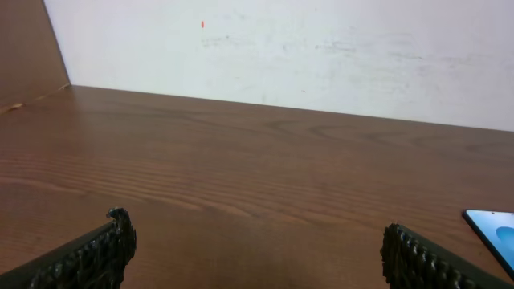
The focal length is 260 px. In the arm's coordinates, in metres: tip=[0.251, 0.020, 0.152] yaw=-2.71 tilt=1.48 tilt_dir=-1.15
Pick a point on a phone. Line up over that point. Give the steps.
Phone: pixel (491, 224)
Going straight down, the gripper lands: below the image
Offset right in the image ≈ 0.303 m
Offset up in the image ≈ 0.162 m
Image right, in the arm's axes = (cos(yaw), sin(yaw)) = (cos(-2.71), sin(-2.71)) = (-0.908, -0.418)
Image up, in the arm's axes = (-sin(yaw), cos(yaw)) = (0.418, -0.908)
Move = offset right × image right + offset up × image up = 0.303 × (-0.908, -0.418) + 0.162 × (0.418, -0.908) = (-0.207, -0.274) m
Target = tip + move = (0.251, 0.020) + (-0.207, -0.274) = (0.044, -0.254) m
Distance to move = √((-0.207)² + (-0.274)²) = 0.343 m
Lined up already (within 0.02 m)? 0.343 ≥ 0.02, so no
